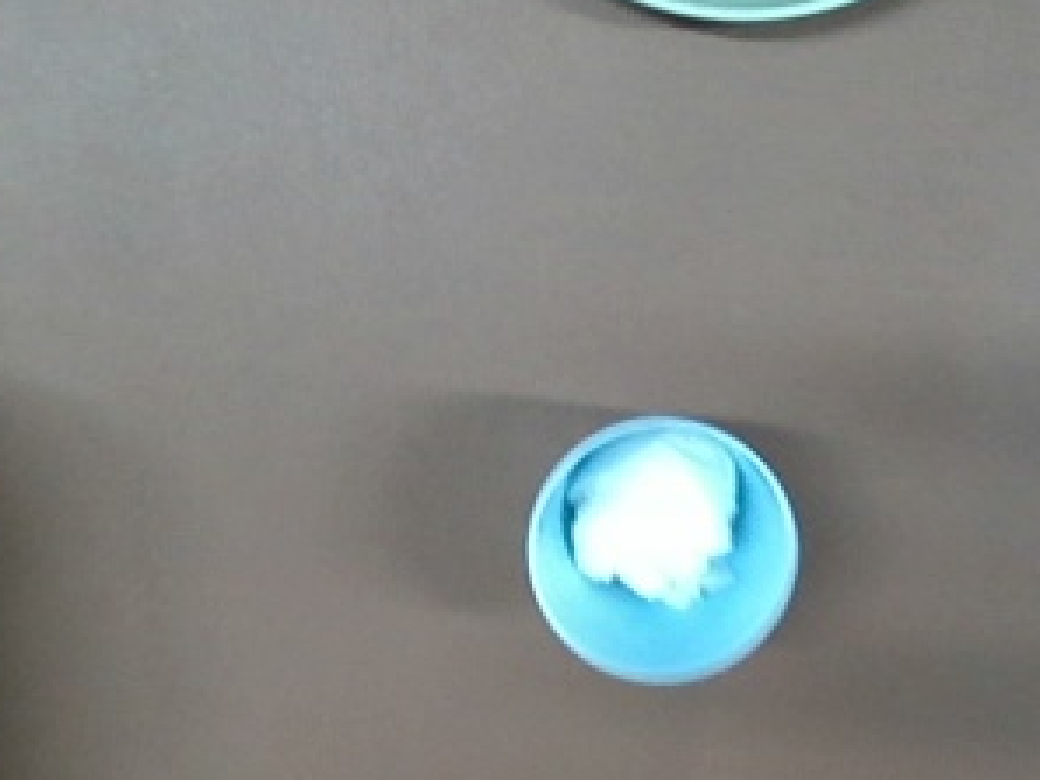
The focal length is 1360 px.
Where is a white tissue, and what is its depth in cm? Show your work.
Pixel: (653, 501)
Edge pixels: (653, 435), (653, 599)
Size in the image = 599 - 435 = 164 px
Real size ≈ 5.3 cm
Distance = focal length * real size / size in the image = 1360 * 5.3 / 164 = 44.0 cm
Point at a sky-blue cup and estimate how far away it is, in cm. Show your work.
Pixel: (646, 641)
Edge pixels: (530, 550), (796, 550)
Size in the image = 796 - 530 = 266 px
Real size ≈ 8.3 cm
Distance = focal length * real size / size in the image = 1360 * 8.3 / 266 = 42.4 cm
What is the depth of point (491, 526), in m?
0.474
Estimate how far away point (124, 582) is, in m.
0.481
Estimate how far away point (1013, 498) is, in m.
0.468
